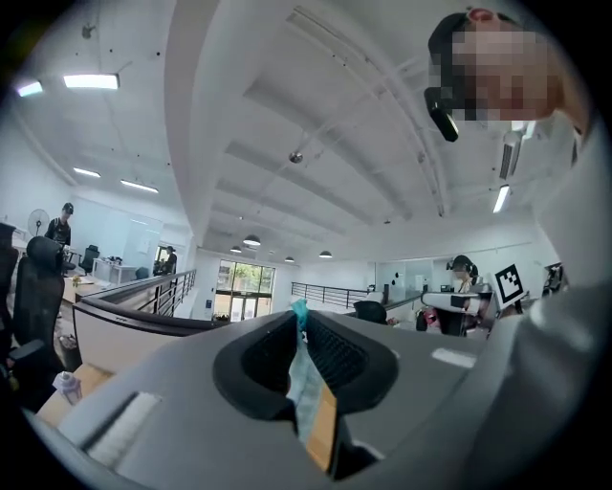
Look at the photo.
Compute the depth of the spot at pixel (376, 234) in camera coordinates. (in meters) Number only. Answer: 5.481
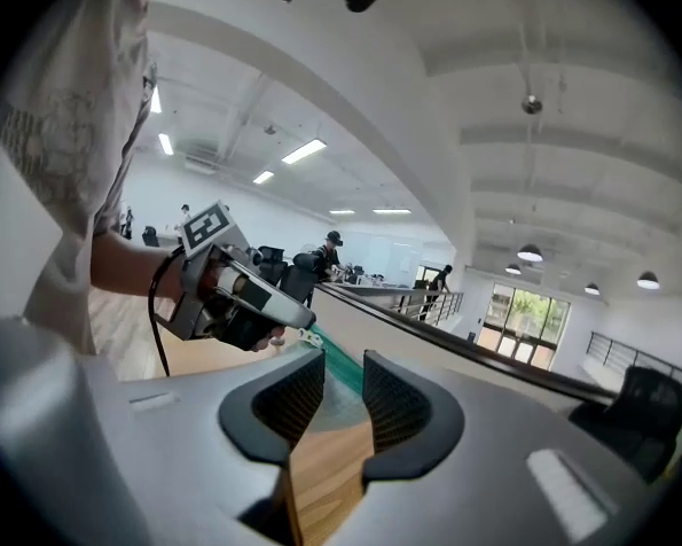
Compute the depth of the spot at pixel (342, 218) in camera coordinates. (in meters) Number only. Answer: 7.167
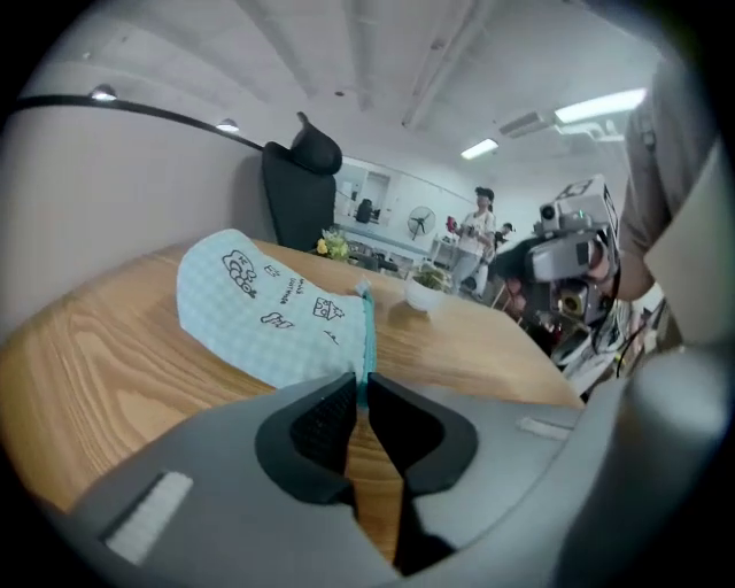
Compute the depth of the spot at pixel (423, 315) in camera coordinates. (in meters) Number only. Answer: 0.279
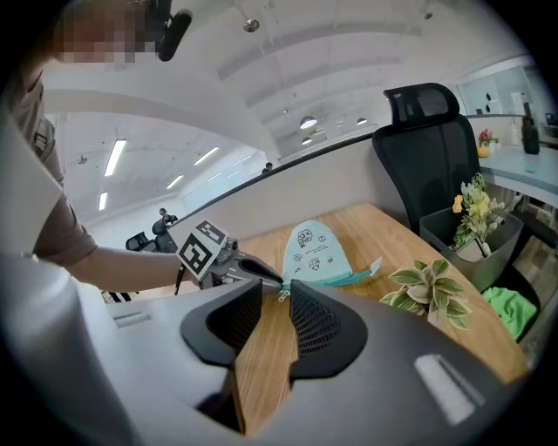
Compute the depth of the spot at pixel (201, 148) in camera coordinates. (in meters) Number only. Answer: 4.712
